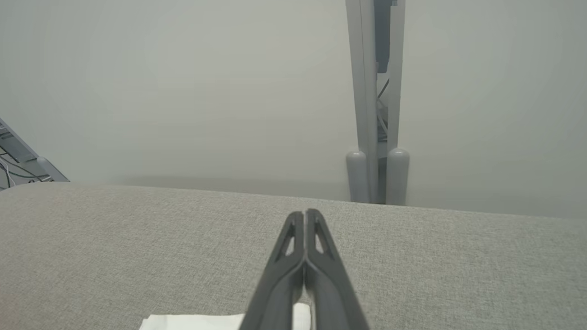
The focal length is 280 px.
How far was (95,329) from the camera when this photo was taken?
0.220m

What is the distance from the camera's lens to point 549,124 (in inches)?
14.97

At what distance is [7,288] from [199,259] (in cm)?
24.2

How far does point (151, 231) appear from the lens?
0.309m

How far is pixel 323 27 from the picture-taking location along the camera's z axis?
1.270 feet

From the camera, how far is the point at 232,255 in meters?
0.254

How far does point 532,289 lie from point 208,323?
0.778 ft

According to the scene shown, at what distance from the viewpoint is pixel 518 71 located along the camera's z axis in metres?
0.358

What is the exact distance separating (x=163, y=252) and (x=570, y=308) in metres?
0.336

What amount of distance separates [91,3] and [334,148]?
0.460 m

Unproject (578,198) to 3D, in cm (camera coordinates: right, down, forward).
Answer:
(47.2, 5.3, 42.5)

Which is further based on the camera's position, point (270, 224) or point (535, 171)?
point (535, 171)

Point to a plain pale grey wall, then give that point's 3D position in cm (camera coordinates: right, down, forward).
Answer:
(167, 71), at (-21.9, -16.2, 50.4)

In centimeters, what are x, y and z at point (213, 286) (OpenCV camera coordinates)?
(-6.9, 10.5, 22.9)

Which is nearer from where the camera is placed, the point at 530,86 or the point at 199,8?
the point at 530,86

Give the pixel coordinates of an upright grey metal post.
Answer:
(372,82)

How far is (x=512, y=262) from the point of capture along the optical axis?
19.8cm

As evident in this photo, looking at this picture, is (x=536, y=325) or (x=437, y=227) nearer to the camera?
(x=536, y=325)

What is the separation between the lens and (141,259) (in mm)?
275
